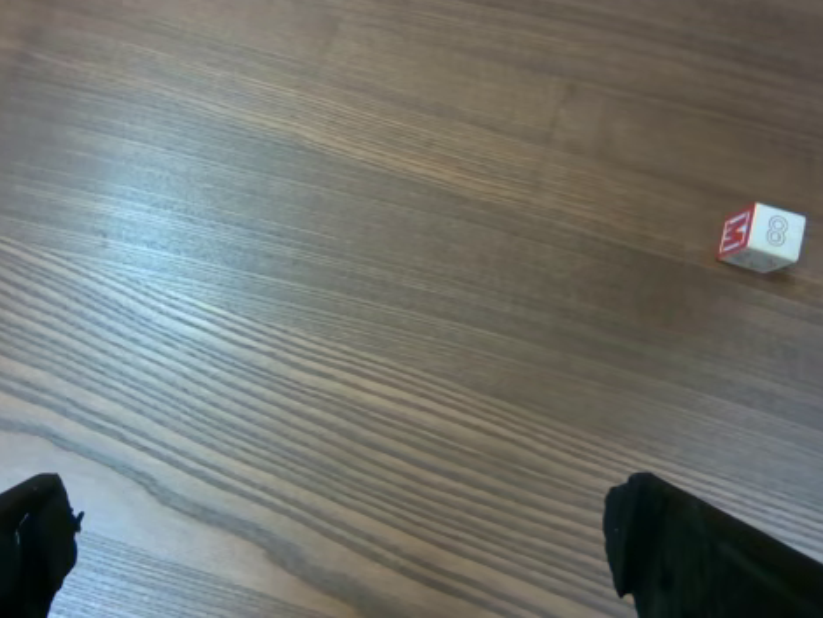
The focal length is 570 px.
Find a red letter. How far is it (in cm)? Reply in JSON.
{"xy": [762, 237], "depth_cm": 33.3}
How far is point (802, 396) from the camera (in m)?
0.343
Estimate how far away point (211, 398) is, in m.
0.345
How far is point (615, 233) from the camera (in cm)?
36.5
